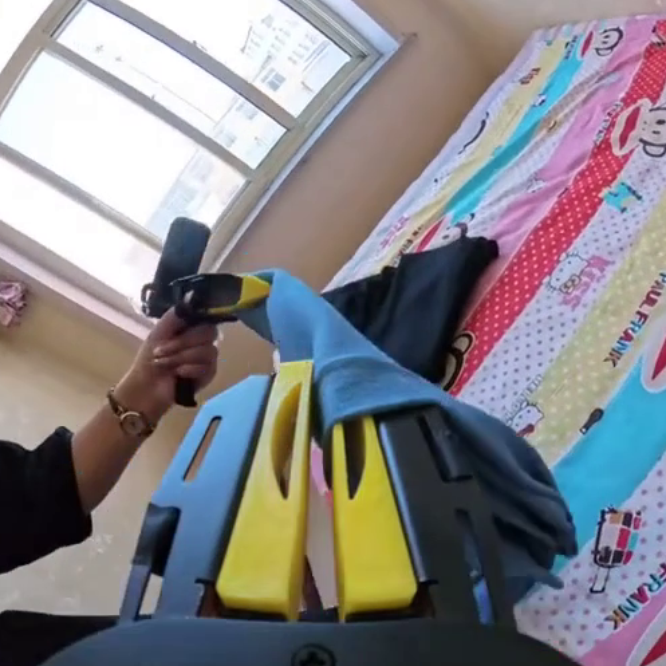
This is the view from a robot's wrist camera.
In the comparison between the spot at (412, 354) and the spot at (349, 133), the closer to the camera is the spot at (412, 354).
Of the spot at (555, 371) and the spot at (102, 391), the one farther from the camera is the spot at (102, 391).
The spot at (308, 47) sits 1.76 m from the camera.
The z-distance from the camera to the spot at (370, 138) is 1.73 m.
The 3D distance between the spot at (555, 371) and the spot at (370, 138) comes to 1.53 m.
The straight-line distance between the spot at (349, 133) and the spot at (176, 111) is 0.91 m.
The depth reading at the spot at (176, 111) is 1.70 m.
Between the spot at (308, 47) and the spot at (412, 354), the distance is 1.88 m.
